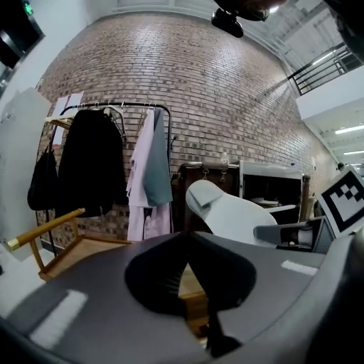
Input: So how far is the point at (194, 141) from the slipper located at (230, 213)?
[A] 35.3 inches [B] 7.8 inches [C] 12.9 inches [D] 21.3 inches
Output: [A]
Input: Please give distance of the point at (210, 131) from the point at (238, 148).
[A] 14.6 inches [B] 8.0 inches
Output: [A]
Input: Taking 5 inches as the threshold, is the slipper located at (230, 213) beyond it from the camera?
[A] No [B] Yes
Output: [B]
